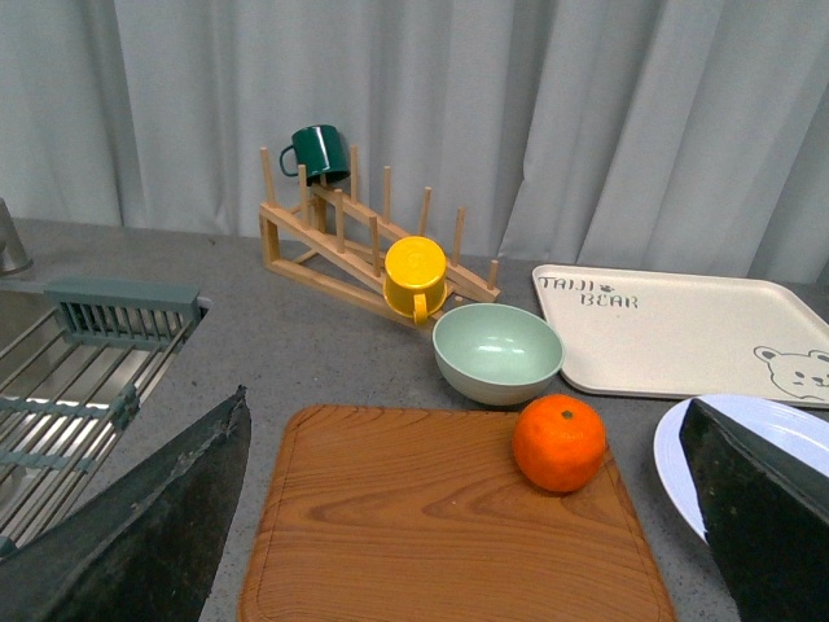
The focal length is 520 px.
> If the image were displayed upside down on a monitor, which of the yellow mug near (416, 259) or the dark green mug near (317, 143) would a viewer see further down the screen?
the dark green mug
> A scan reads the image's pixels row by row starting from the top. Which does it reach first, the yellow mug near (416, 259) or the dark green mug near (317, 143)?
the dark green mug
